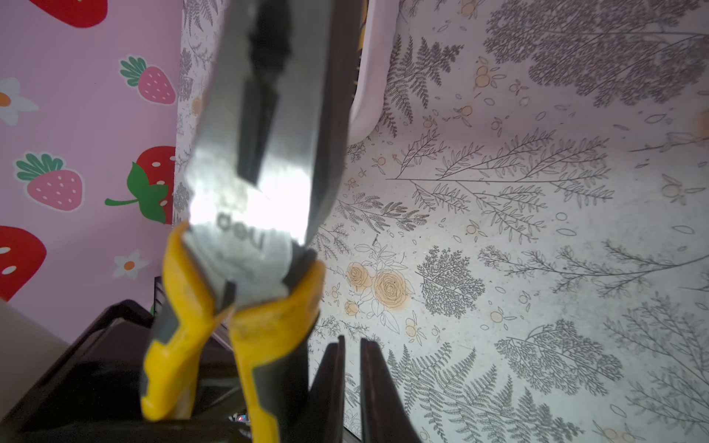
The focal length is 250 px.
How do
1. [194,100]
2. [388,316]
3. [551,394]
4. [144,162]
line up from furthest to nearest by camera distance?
[144,162] > [194,100] > [388,316] > [551,394]

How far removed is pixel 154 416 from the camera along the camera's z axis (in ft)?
0.288

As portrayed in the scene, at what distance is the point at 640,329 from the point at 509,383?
3.81 inches

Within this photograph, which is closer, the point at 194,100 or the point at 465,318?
the point at 465,318

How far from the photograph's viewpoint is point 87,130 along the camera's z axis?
0.450m

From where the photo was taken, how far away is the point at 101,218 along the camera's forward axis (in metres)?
0.493

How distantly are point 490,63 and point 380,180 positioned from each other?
0.134m

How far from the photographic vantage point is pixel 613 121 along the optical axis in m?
0.171

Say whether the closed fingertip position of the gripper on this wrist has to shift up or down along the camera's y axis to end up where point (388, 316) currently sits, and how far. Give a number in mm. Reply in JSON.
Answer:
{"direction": "down", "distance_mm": 51}

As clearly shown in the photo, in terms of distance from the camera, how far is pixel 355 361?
0.298 m

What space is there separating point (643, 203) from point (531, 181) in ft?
0.207

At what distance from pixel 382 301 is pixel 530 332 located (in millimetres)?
132

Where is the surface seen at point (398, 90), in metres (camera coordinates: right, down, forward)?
(0.050, -0.120, 0.253)

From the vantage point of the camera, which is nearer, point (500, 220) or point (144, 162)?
point (500, 220)

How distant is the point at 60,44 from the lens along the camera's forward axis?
40.2 centimetres

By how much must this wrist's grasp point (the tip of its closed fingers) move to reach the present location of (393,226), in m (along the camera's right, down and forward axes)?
(0.046, -0.041, 0.168)

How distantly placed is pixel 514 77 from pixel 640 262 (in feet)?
0.497

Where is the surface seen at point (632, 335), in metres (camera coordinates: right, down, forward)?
(0.195, 0.076, 0.171)

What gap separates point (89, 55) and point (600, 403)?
787 mm

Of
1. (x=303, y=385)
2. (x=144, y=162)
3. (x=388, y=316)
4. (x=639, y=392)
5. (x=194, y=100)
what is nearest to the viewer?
(x=303, y=385)

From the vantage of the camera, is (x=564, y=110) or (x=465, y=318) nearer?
(x=564, y=110)

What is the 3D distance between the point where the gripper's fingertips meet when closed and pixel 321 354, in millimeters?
263

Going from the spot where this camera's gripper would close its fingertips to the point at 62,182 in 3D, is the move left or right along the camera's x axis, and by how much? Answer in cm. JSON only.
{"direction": "left", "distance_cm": 51.0}

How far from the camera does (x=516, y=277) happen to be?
0.675 ft

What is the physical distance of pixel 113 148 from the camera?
485 millimetres

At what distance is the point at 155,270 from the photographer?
0.597 m

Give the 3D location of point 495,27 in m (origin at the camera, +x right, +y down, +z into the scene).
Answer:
(0.121, -0.147, 0.205)
